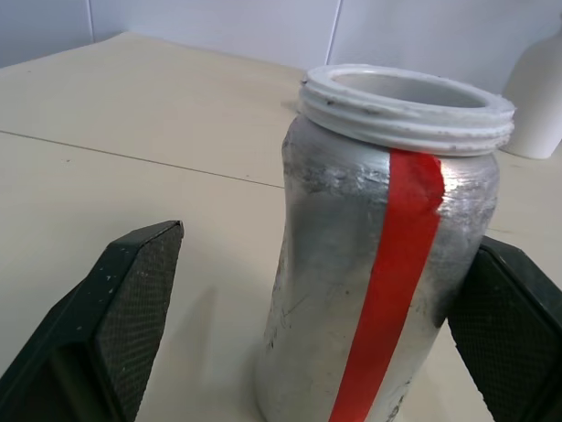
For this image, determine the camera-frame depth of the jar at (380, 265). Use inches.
2.6 in
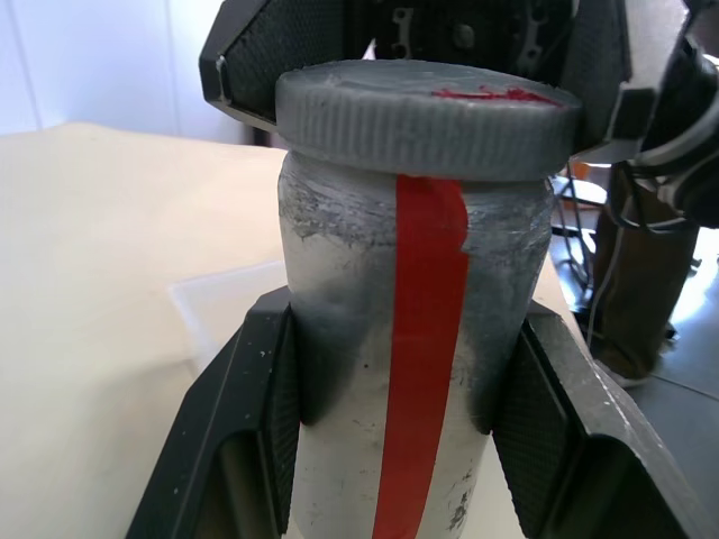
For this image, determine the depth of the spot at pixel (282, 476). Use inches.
2.7 in
